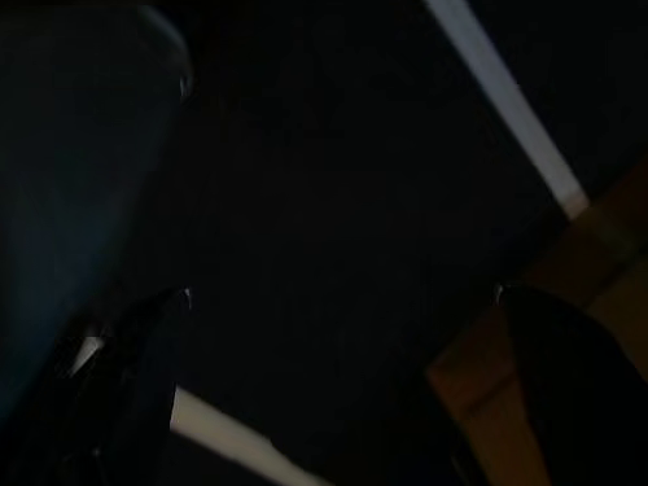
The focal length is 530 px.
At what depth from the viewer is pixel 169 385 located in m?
0.09

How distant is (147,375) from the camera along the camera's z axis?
3.18 inches

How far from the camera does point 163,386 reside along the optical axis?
0.293ft

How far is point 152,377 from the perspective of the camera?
0.271ft

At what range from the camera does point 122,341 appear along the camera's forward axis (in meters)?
0.08

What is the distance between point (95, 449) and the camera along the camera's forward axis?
0.07 meters
